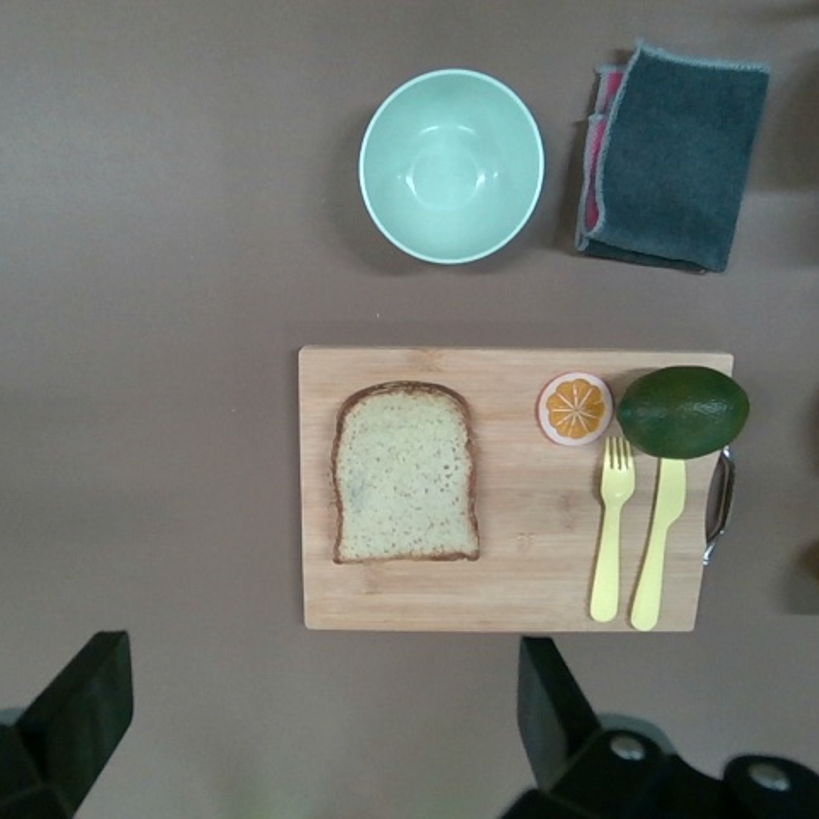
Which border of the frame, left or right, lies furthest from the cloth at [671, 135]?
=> Left.
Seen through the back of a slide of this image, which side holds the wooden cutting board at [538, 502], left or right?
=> Left.
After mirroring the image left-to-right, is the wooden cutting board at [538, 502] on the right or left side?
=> Left.
